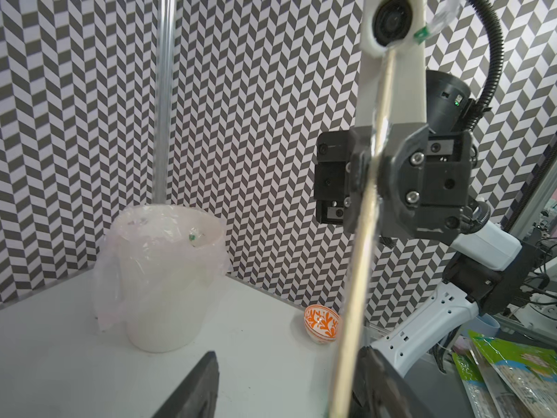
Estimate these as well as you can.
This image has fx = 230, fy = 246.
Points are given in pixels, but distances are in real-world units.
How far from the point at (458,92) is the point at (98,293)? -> My estimate is 20.7 inches.
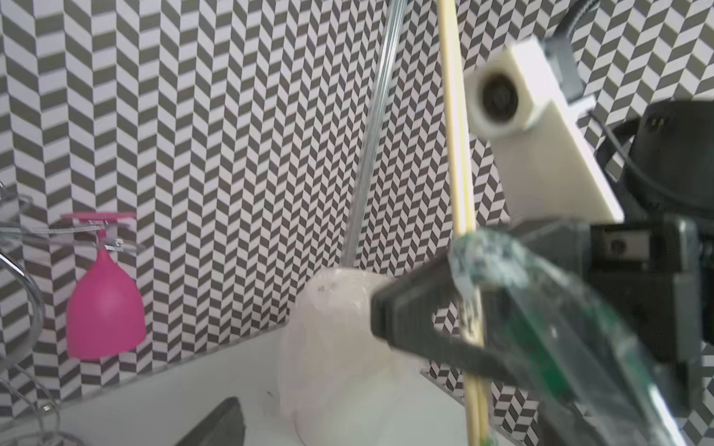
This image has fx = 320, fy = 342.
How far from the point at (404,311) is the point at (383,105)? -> My estimate is 29.6 inches.
